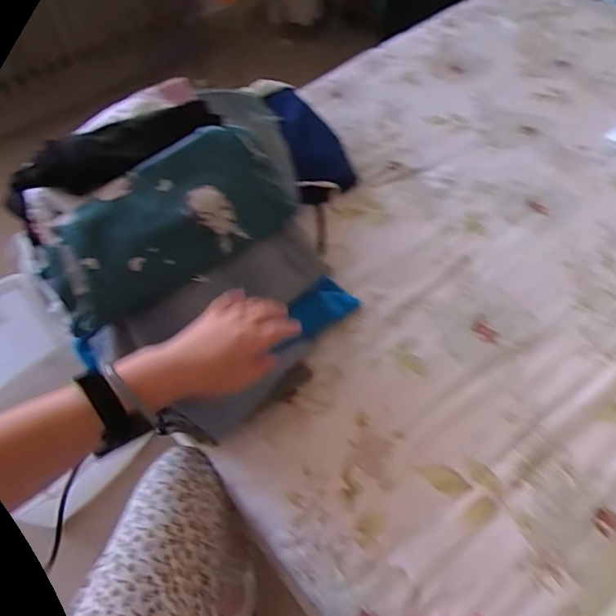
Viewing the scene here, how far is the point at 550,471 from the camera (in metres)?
0.607

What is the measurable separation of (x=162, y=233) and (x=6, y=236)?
46.8cm

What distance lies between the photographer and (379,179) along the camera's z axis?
94.3 cm

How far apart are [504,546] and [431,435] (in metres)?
0.148

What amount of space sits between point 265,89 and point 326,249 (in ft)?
1.220

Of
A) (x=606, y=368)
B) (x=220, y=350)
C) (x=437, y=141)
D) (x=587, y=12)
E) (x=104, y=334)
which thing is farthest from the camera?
(x=587, y=12)

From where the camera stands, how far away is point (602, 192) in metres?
0.867

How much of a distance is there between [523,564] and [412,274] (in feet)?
1.427

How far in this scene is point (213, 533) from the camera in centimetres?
62.4

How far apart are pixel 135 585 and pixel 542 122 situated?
45.21 inches

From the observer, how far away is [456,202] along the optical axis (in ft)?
2.957

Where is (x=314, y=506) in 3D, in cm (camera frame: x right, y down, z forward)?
(0.8, 23.8, 58.8)

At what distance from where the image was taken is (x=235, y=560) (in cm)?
69.4

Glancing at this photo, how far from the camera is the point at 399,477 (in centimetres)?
61.1

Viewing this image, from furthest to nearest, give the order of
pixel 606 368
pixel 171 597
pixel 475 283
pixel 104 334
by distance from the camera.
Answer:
pixel 475 283
pixel 606 368
pixel 104 334
pixel 171 597

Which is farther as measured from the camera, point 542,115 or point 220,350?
point 542,115

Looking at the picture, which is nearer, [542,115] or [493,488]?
[493,488]

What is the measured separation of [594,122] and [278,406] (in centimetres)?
95.4

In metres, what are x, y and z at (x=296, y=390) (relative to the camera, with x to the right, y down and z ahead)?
(-0.016, 0.112, 0.666)

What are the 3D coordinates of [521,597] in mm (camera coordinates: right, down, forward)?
(231, 313, 532)

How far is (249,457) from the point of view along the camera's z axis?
24.77 inches

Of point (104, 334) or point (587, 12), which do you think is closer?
point (104, 334)

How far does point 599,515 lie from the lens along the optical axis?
1.890ft
